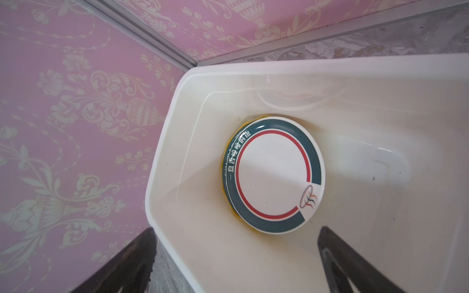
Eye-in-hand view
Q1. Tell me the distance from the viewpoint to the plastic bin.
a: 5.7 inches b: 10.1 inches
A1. a

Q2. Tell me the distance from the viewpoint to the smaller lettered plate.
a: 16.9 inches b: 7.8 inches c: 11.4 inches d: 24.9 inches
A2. c

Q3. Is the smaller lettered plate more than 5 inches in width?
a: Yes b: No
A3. a

